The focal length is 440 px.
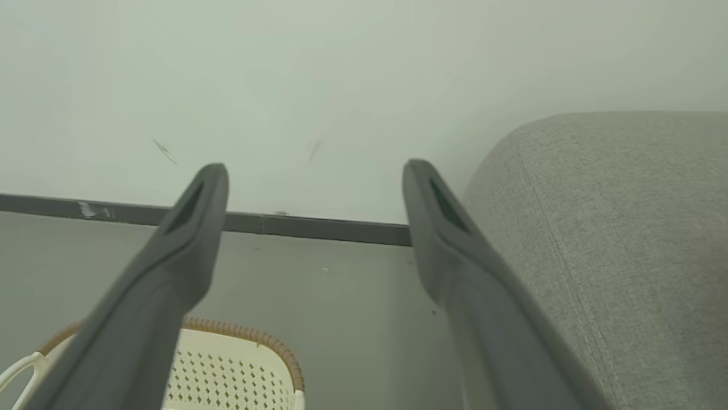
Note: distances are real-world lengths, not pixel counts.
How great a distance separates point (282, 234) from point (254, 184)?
113 millimetres

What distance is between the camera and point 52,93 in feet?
1.997

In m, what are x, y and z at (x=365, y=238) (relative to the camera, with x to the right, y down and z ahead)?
(0.003, 0.056, 0.751)

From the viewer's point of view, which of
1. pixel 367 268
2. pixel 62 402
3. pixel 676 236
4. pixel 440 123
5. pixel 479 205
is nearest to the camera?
pixel 62 402

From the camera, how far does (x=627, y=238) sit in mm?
307

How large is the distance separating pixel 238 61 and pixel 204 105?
0.310 feet

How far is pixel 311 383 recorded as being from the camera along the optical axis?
22.88 inches

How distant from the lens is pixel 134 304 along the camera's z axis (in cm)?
6.8

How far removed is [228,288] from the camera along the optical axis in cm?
68.3

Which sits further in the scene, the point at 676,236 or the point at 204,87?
the point at 204,87

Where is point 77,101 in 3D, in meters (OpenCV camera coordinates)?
(-0.442, -0.158, 0.617)

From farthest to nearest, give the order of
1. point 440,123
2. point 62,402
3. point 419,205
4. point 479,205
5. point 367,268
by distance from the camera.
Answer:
point 367,268 → point 440,123 → point 479,205 → point 419,205 → point 62,402

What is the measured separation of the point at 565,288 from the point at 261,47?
0.429 metres

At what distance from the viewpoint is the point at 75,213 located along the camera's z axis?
776mm

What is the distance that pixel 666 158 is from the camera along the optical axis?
0.360 m

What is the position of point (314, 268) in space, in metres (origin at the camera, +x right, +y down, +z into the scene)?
(-0.078, 0.101, 0.719)

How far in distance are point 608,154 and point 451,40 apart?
23.0 centimetres

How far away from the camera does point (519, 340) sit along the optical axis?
72mm

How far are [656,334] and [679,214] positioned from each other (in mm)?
93

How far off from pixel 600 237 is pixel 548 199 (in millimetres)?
53

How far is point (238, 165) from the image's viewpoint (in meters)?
0.673

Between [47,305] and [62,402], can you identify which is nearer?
[62,402]
